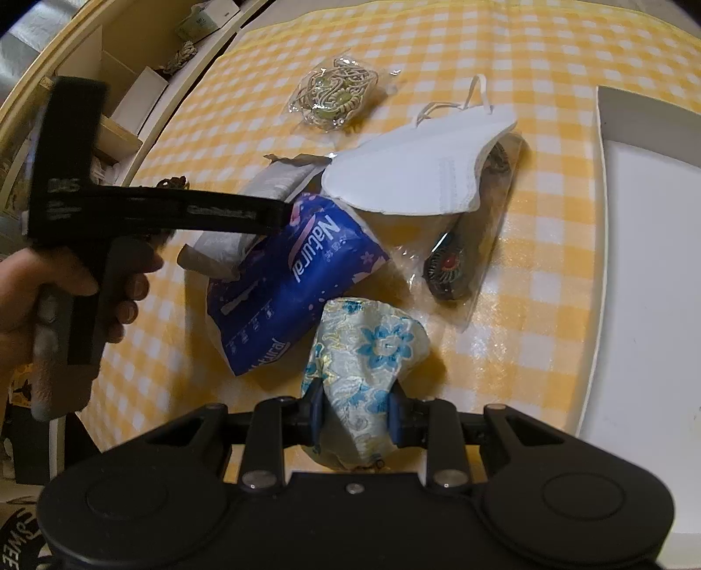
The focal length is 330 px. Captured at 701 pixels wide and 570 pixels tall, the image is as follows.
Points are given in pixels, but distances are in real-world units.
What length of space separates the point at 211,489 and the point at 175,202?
0.135 meters

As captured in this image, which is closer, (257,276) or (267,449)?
(267,449)

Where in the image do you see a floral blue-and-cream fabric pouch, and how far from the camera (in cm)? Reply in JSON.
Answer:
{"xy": [366, 347], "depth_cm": 12.6}

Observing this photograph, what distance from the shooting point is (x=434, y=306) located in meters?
0.199

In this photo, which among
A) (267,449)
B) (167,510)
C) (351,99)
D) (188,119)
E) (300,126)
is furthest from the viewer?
(188,119)

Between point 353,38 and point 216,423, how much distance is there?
48.1cm

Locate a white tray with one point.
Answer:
(649, 281)

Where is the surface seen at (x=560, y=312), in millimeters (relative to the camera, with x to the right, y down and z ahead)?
(120, 6, 168)

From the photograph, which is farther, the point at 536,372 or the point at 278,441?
the point at 536,372

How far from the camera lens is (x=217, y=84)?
427 mm

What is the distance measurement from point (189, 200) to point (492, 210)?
7.10 inches

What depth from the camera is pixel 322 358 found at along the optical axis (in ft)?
0.418

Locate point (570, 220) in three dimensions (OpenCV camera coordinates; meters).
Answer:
(0.141, -0.055, 0.180)

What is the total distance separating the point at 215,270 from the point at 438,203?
0.467ft

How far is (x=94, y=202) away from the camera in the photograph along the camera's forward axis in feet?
0.357

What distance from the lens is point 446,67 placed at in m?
0.269

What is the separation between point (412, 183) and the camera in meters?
0.184

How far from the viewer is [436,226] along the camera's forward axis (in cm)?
18.8

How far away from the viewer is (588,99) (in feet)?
0.633

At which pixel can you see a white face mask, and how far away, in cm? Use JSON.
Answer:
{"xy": [421, 171], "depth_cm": 18.6}
